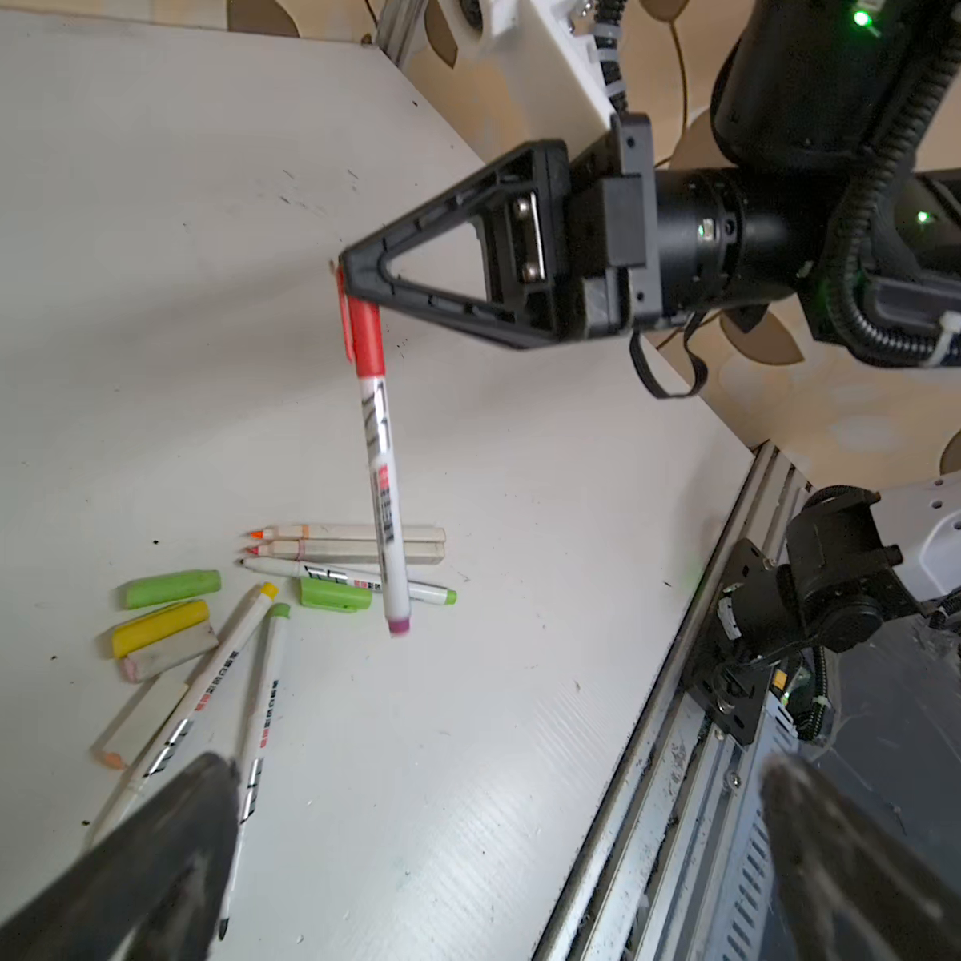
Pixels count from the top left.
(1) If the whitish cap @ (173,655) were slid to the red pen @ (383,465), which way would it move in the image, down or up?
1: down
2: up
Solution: 2
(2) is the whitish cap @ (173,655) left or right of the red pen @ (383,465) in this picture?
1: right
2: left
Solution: 2
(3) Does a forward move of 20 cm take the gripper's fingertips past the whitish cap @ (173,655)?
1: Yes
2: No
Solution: 1
